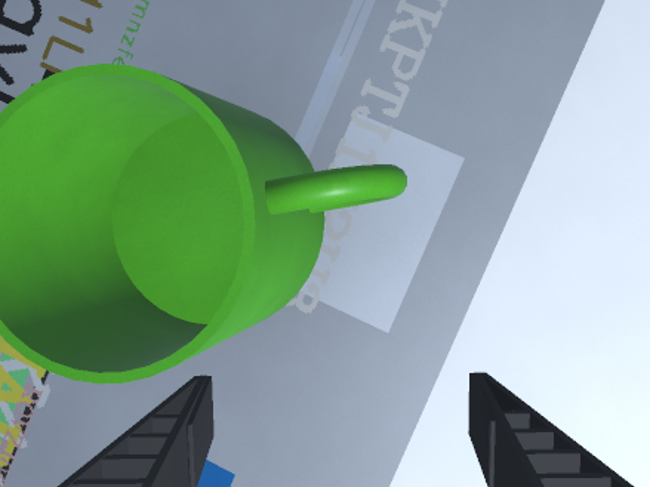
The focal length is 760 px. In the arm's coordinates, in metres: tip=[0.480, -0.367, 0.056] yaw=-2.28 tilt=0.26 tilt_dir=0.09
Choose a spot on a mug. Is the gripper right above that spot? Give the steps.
Mug: at (141, 221)
Spot straight below the gripper: (396, 327)
Offset right in the image ≈ -0.098 m
Offset up in the image ≈ 0.039 m
Image right, in the arm's axes = (cos(yaw), sin(yaw)) = (cos(-2.28), sin(-2.28)) = (-0.651, -0.759)
Image up, in the arm's axes = (-sin(yaw), cos(yaw)) = (0.759, -0.651)
Move = offset right * image right + offset up * image up = -0.098 * (-0.651, -0.759) + 0.039 * (0.759, -0.651) = (0.093, 0.049) m
Target = tip + move = (0.480, -0.367) + (0.093, 0.049) = (0.573, -0.318) m
Length of the move = sqrt(0.093^2 + 0.049^2) = 0.105 m
Lined up (within 0.02 m)? 0.105 >= 0.02, so no
